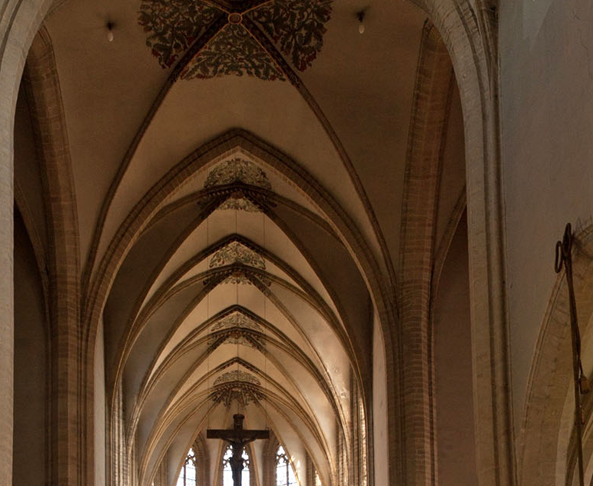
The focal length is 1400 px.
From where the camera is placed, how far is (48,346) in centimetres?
2413

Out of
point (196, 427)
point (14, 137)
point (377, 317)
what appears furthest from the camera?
point (196, 427)

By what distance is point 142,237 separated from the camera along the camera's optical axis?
90.5 ft

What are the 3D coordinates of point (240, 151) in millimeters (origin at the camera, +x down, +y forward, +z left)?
(-1584, 24746, 996)

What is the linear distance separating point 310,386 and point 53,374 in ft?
46.4

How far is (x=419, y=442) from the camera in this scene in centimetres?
2332

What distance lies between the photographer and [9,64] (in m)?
17.0

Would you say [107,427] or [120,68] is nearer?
[120,68]

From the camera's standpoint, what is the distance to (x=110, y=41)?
71.2 feet

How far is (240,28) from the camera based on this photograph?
2202 centimetres

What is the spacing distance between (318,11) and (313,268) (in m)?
7.36

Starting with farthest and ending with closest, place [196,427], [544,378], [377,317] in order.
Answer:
[196,427], [377,317], [544,378]

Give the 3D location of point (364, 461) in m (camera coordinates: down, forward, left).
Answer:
(4.75, 30.23, -1.48)

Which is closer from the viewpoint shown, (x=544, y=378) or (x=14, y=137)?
(x=544, y=378)

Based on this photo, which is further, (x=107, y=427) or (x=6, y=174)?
(x=107, y=427)

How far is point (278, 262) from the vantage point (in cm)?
2950

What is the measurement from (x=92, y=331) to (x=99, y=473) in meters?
3.51

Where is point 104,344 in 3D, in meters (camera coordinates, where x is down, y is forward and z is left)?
(2.05, 28.11, 3.89)

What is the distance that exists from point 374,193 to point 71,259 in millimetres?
5226

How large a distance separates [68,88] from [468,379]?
8.24 m

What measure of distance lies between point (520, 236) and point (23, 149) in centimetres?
1035

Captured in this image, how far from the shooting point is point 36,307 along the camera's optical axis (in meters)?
24.2

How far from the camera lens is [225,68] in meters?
23.0
